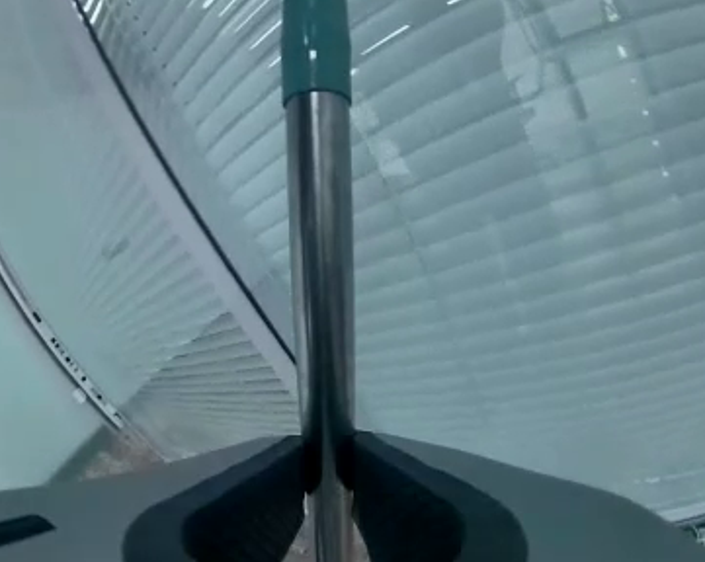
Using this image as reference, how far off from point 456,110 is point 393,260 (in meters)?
0.11

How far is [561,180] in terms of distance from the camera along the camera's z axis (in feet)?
0.51

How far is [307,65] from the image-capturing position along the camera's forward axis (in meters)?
0.08

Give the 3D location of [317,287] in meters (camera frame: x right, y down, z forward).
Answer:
(-0.011, 0.002, 0.090)

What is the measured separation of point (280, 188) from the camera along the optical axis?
0.22 meters

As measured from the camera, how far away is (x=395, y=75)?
15.8 cm

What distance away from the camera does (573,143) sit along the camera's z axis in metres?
0.14

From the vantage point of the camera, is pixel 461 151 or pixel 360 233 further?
pixel 360 233

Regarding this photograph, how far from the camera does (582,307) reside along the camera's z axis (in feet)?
0.62

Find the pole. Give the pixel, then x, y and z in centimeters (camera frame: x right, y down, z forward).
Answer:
[321,285], at (-1.0, 0.1, 9.0)

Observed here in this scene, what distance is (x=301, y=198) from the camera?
3.45 inches

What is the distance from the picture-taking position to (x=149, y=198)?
26.1cm

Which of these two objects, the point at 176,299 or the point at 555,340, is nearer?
the point at 555,340

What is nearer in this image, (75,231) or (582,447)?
(582,447)

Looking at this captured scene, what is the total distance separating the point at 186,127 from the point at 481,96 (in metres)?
0.23

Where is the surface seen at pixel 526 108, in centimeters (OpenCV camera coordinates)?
(10.0, -9.9, 14.4)

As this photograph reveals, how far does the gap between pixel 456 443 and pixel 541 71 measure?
0.37 metres
